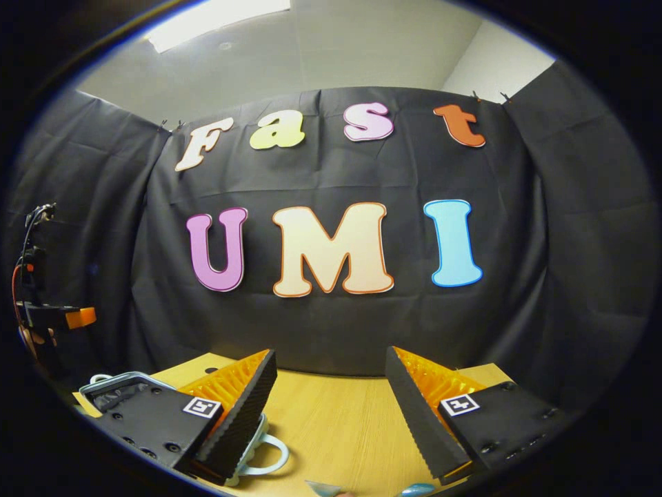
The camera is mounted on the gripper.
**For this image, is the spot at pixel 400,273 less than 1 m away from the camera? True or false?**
True.

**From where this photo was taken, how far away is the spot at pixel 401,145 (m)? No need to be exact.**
0.69 m.

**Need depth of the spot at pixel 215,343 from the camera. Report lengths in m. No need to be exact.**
0.68 m.

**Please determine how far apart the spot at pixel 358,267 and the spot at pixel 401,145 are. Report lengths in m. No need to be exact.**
0.52 m.

